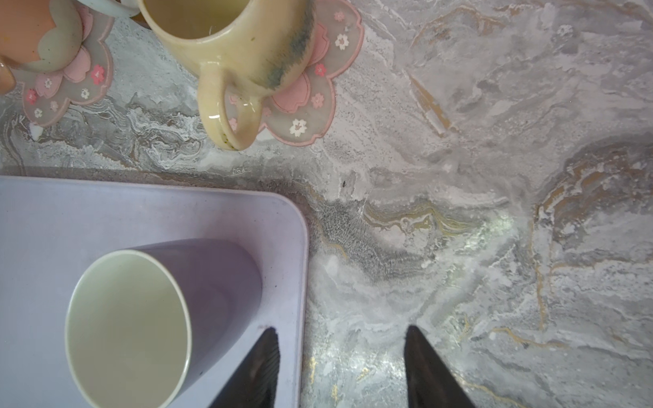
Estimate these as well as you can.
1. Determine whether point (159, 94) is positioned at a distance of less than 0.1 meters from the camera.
No
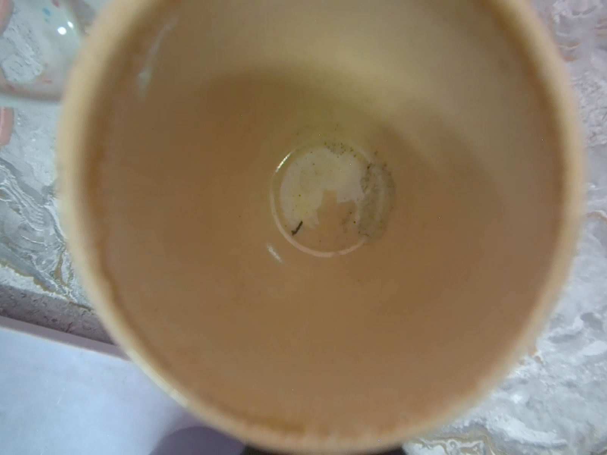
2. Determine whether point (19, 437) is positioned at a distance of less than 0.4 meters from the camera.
Yes
